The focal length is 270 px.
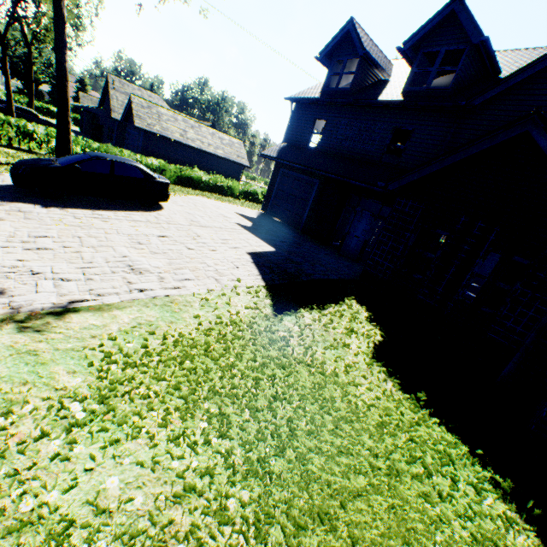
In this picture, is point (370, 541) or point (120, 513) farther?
point (370, 541)

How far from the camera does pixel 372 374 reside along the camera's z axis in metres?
5.26

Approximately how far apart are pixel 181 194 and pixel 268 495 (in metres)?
14.2

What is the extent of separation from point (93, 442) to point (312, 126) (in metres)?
16.6

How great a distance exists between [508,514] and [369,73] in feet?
56.7

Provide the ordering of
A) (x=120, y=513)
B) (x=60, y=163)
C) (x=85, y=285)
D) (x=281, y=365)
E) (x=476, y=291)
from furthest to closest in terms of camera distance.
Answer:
(x=476, y=291) → (x=60, y=163) → (x=85, y=285) → (x=281, y=365) → (x=120, y=513)

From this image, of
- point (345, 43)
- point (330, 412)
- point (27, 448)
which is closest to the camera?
point (27, 448)

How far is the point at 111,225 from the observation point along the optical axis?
8375 millimetres

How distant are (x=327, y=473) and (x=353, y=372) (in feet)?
7.41

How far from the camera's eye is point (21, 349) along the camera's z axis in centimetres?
360

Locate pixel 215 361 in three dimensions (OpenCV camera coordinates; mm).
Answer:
(-929, 1425, 4406)

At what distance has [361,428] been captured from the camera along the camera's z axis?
399cm

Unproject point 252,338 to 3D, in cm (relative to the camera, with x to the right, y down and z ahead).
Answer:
(-41, 128, 534)

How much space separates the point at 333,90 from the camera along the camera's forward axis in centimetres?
1468

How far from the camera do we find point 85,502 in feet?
7.88

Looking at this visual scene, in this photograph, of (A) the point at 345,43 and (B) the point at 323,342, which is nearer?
(B) the point at 323,342

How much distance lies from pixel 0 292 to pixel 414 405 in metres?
7.09

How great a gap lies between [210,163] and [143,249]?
22455 mm

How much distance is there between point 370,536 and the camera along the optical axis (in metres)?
2.72

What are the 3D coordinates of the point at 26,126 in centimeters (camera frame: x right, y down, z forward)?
(-1476, -883, 1638)

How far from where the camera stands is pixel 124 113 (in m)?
24.8

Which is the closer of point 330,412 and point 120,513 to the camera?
point 120,513

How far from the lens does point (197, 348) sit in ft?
15.3
